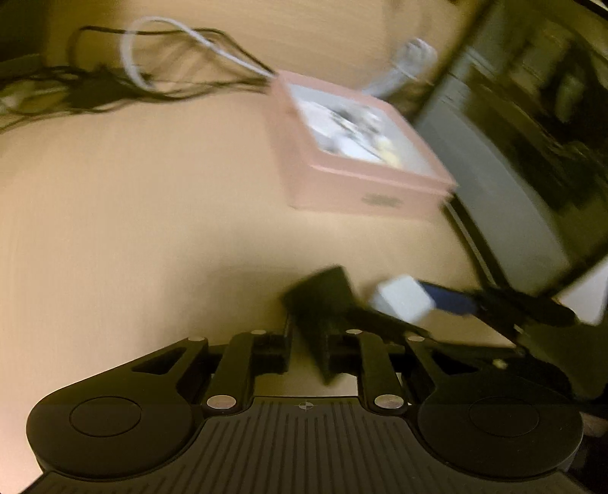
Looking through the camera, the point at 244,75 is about 35.7 cm away.
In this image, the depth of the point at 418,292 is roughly 21.6 cm.
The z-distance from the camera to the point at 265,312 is 20.0 cm.
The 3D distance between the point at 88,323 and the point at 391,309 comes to 21.4 cm.
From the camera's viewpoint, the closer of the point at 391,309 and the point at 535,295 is the point at 391,309.
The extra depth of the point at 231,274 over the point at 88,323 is 6.4 cm.
